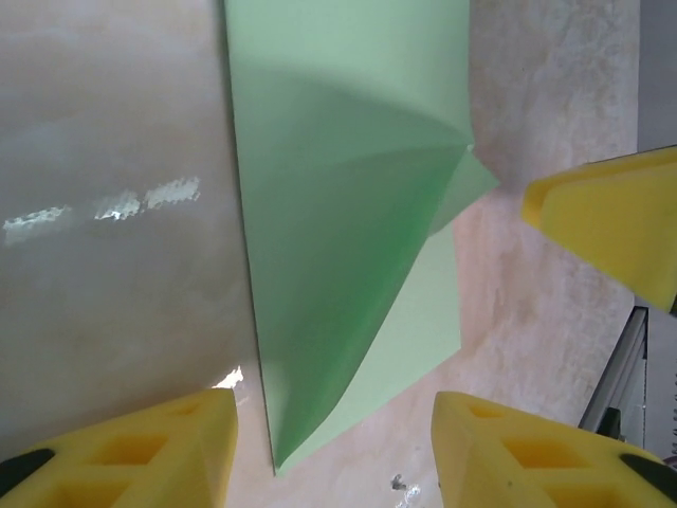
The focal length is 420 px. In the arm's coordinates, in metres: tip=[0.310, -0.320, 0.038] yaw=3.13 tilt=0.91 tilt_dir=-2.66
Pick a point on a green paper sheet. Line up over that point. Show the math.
Green paper sheet: at (358, 163)
Spot straight below the gripper: (271, 384)
Error right in the picture ≈ 0.031 m
Error up in the picture ≈ 0.060 m
Picture right, in the arm's axes = (cos(yaw), sin(yaw)) = (cos(3.13), sin(3.13)) = (-1.000, 0.012)
Picture up, in the arm's axes = (-sin(yaw), cos(yaw)) = (-0.012, -1.000)
Move = error right × picture right + error up × picture up = 0.031 × (-1.000, 0.012) + 0.060 × (-0.012, -1.000) = (-0.032, -0.060) m
Target = tip + move = (0.310, -0.320) + (-0.032, -0.060) = (0.278, -0.380) m
Length of the move = √((-0.032)² + (-0.060)²) = 0.068 m
Already lined up (within 0.02 m)? 0.068 ≥ 0.02, so no
